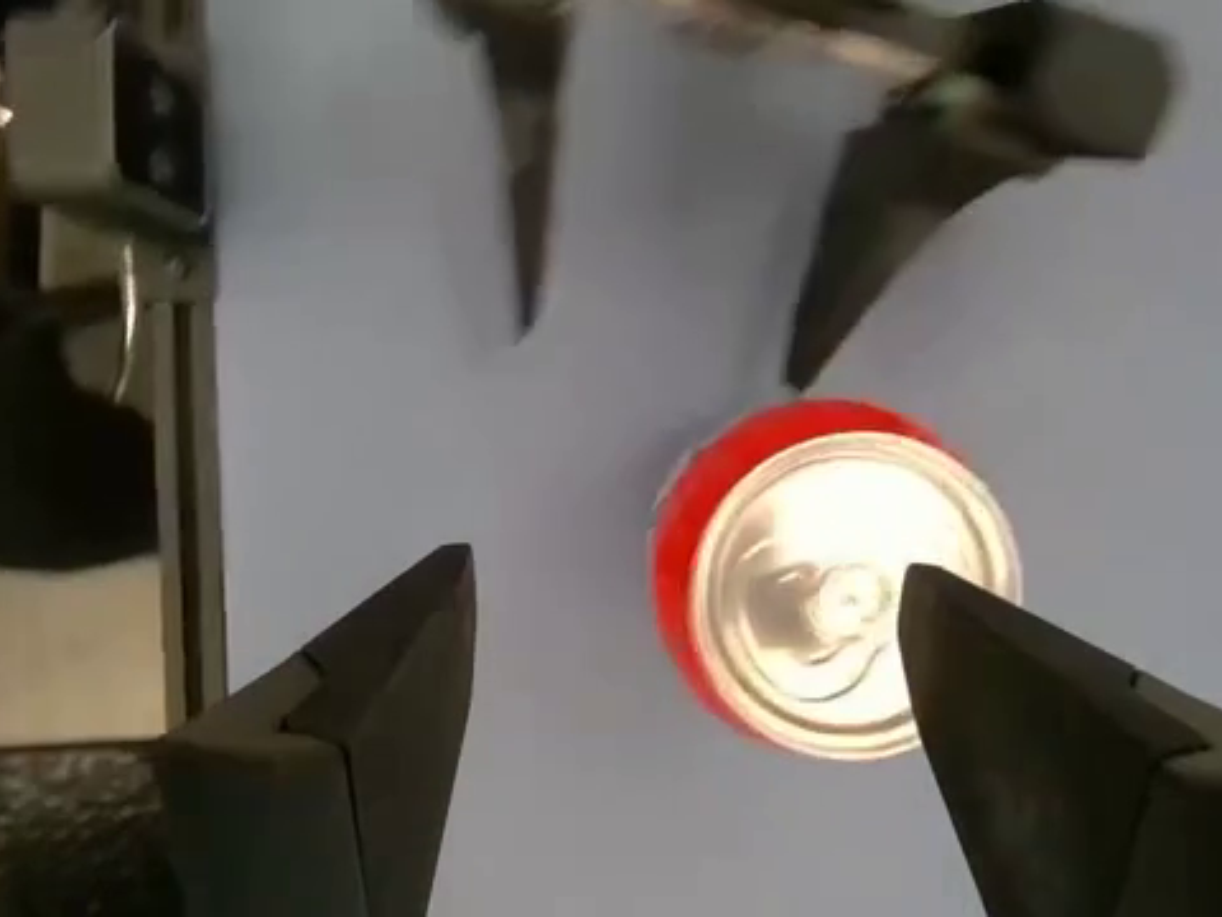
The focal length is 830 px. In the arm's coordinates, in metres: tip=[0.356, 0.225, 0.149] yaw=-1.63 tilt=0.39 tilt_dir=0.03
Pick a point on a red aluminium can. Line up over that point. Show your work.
Red aluminium can: at (828, 497)
Going straight down, the gripper lands at: (695, 581)
Error right in the image: about 0.021 m
Error up in the image: about 0.013 m
Image right, in the arm's axes = (cos(yaw), sin(yaw)) = (cos(-1.63), sin(-1.63)) = (-0.059, -0.998)
Image up, in the arm's axes = (-sin(yaw), cos(yaw)) = (0.998, -0.059)
Move = error right * image right + error up * image up = 0.021 * (-0.059, -0.998) + 0.013 * (0.998, -0.059) = (0.012, -0.022) m
New position = tip + move = (0.356, 0.225) + (0.012, -0.022) = (0.368, 0.203) m
Distance to move = sqrt(0.012^2 + (-0.022)^2) = 0.025 m
Lined up to begin with (within 0.02 m)? 0.025 >= 0.02, so no
